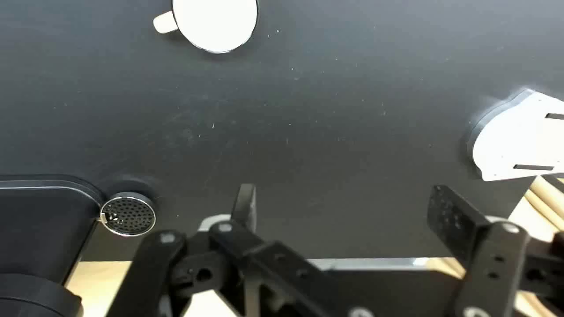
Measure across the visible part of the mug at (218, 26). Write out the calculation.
Physical size ≈ 12.0 cm
Edge pixels: (153, 26), (255, 26)
Size in the image = 255 - 153 = 102 px
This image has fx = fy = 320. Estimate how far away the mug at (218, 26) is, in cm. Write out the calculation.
Distance from the camera = focal length · physical size / size in the image = 320 · 12.0 / 102 = 37.6 cm
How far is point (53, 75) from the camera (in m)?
0.46
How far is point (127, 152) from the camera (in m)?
0.54
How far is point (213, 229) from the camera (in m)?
0.11
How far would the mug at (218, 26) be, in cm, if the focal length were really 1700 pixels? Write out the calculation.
Distance from the camera = focal length · physical size / size in the image = 1700 · 12.0 / 102 = 200.0 cm
